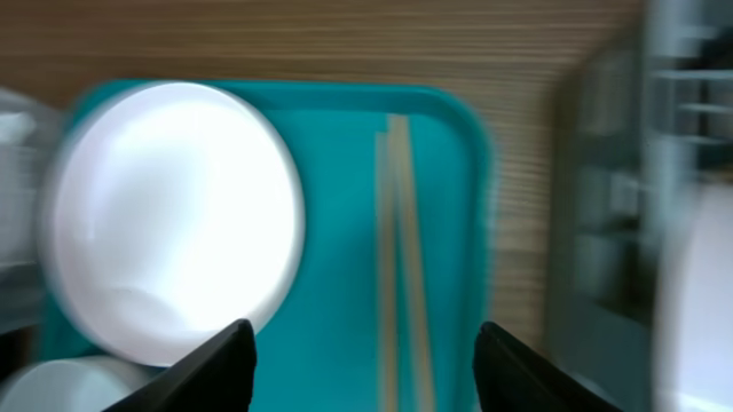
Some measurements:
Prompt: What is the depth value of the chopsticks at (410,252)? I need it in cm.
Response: 24 cm

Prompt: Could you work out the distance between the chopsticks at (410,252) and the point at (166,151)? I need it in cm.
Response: 18 cm

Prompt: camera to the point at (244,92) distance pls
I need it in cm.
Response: 25 cm

